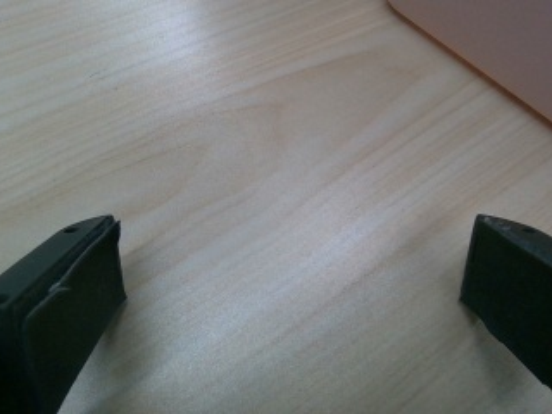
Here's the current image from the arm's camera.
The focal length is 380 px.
Tell me how far into the scene the pink box wall at [530, 59] sits, measured from the camera. (in inches) Digits only. 4.9
How much distance separates the camera from the spot at pixel [314, 116], in inches? Digits only. 5.1
Any idea how far the spot at pixel [102, 156] is from the pink box wall at [530, 59], in inches? Digits only. 5.5
What is the Euclidean distance between the spot at pixel [528, 38] and the spot at pixel [368, 197], in inches? Digits only. 2.8
What distance is the spot at pixel [528, 38] from the camera at, in inches? Digits only. 4.7
How far does the spot at pixel [240, 144] lie from the point of view of this shot, in inches? Digits only. 4.8
Range to the spot at pixel [311, 169], in inches? Digits only. 4.7
